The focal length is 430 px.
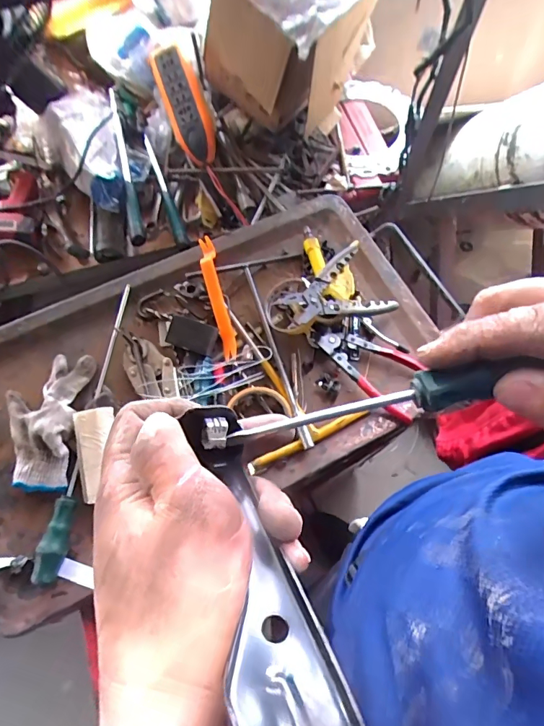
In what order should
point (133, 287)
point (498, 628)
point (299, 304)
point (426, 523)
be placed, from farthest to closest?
1. point (133, 287)
2. point (299, 304)
3. point (426, 523)
4. point (498, 628)

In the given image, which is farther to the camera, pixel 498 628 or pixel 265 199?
pixel 265 199

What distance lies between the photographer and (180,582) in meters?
0.149

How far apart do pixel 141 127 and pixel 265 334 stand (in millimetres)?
581

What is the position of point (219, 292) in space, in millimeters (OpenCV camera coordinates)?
(-76, -103, 634)

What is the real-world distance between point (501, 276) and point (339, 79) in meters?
0.996

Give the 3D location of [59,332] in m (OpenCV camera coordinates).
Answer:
(-0.310, -0.045, 0.633)

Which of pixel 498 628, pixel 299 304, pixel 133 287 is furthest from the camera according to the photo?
pixel 133 287

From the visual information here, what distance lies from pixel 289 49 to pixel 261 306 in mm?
427

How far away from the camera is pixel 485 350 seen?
0.196 meters

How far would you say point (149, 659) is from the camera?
0.142m

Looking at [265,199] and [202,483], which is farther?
[265,199]

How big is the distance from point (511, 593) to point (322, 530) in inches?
40.07

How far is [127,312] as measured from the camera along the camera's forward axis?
25.47 inches

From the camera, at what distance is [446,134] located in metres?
0.986

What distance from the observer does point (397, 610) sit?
24.5 cm

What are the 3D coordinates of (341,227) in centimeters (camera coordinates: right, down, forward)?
(11.2, -21.7, 69.7)

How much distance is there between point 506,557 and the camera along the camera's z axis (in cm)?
21.7

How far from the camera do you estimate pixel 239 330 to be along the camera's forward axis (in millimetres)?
633

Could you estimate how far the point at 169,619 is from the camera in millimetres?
144

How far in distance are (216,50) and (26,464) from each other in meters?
0.780

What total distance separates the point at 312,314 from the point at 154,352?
22.6 centimetres

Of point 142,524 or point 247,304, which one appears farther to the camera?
point 247,304
